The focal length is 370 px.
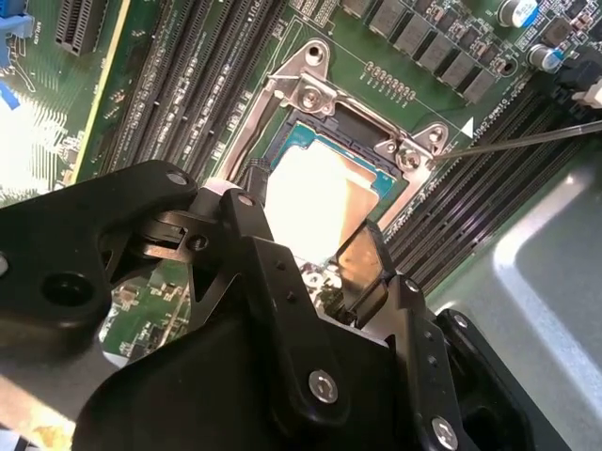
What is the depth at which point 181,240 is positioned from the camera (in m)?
0.10

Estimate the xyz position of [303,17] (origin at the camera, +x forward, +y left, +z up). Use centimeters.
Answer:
(11.8, -0.1, 6.7)

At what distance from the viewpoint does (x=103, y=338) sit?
7.88 inches

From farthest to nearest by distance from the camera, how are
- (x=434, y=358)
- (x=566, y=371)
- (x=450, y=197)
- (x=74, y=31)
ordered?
(x=450, y=197), (x=566, y=371), (x=74, y=31), (x=434, y=358)

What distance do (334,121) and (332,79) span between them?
0.01 metres

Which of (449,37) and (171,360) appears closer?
(171,360)

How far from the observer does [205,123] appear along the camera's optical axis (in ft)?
0.44

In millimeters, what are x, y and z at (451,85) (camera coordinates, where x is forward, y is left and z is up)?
(130, -53, 49)

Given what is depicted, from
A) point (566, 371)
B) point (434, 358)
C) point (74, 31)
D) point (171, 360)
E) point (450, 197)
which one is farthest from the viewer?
point (450, 197)

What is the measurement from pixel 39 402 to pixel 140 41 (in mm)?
98

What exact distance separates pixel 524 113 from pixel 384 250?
75mm

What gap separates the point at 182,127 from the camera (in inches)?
5.31

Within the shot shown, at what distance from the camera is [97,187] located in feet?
0.28

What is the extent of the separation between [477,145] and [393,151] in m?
0.03

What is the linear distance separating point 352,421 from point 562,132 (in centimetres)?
9.5

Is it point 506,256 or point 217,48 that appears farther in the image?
point 506,256

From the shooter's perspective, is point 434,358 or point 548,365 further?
point 548,365

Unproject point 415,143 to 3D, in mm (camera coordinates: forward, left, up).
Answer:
(141, -44, 31)

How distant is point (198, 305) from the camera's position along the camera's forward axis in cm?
10.5

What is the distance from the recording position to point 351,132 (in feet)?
0.46

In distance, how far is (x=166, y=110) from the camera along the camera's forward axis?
5.16 inches

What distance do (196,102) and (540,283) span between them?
0.15m

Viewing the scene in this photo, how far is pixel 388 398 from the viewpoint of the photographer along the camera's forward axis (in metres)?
0.08
